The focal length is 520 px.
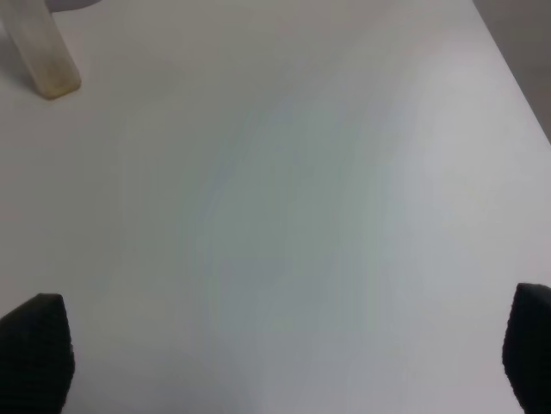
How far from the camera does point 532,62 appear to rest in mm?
735

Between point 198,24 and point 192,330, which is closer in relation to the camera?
point 192,330

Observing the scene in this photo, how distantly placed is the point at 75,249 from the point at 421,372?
0.294 meters

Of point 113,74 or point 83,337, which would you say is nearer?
point 83,337

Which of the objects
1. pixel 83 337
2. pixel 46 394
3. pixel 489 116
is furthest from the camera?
pixel 489 116

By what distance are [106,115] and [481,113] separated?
391 millimetres

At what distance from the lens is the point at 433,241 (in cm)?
45.4

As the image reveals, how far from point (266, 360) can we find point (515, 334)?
0.941ft

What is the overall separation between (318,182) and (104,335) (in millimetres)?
228

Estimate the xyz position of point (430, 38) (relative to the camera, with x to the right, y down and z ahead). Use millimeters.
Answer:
(184, -203, 635)

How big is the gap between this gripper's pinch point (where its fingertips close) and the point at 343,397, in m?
0.276

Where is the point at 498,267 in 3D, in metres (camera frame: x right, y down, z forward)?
(0.184, 0.050, 0.439)

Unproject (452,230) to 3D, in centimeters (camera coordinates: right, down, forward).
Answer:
(15.3, 2.0, 46.1)

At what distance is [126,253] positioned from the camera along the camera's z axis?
44.3 centimetres

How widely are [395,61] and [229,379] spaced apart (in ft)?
1.337

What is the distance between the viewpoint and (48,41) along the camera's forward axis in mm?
515

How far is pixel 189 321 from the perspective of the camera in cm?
40.6

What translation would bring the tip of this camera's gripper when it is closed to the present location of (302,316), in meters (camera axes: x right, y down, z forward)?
(0.017, 0.055, 0.289)

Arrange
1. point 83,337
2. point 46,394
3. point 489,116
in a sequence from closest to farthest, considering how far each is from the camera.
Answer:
point 46,394
point 83,337
point 489,116

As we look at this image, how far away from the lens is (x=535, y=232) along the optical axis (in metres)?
0.461

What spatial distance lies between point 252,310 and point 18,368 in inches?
12.68

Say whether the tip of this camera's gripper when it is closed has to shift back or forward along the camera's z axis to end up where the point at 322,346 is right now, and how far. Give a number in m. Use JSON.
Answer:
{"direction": "forward", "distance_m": 0.275}

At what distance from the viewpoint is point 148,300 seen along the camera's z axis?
417 mm

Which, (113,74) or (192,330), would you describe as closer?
(192,330)

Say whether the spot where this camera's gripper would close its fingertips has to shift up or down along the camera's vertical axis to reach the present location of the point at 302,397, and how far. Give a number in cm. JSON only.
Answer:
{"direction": "down", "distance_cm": 10.3}

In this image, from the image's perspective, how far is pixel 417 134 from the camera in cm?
53.4

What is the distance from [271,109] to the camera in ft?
1.823
